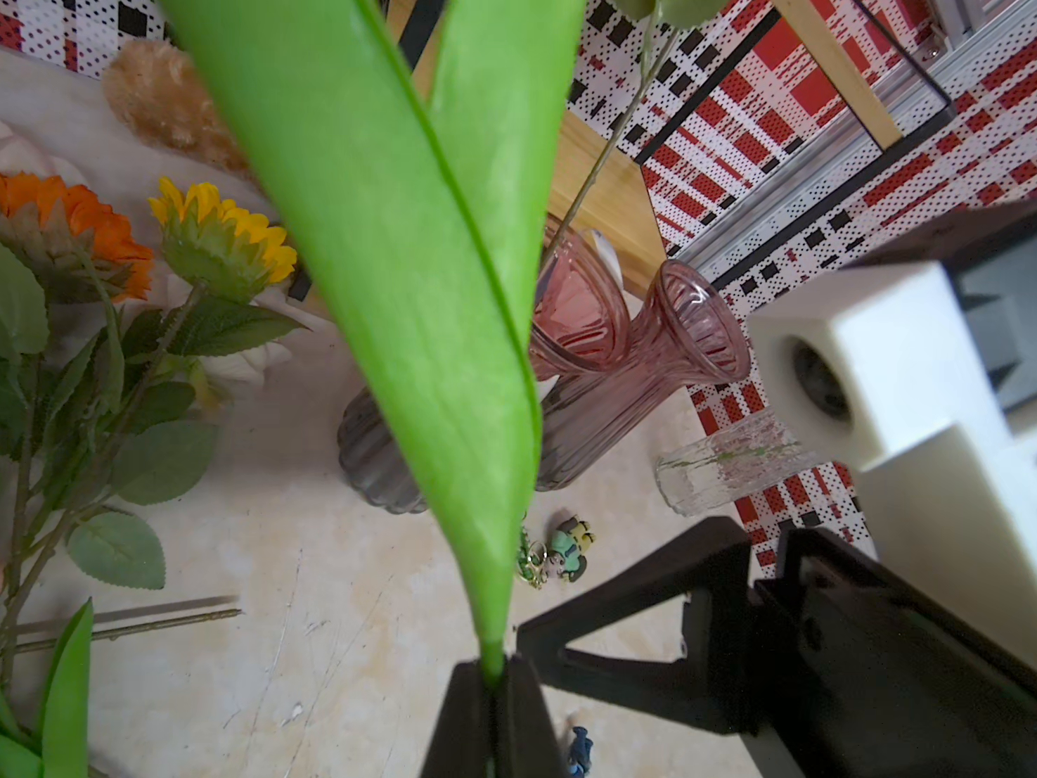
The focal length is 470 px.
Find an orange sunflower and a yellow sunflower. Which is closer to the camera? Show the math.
Orange sunflower: pixel (53, 221), depth ≈ 25.2 cm
Yellow sunflower: pixel (226, 250), depth ≈ 29.2 cm
Compare the depths: 25.2 < 29.2
Answer: orange sunflower
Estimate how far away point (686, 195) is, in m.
0.71
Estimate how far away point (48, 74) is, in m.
0.36
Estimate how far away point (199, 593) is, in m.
0.28
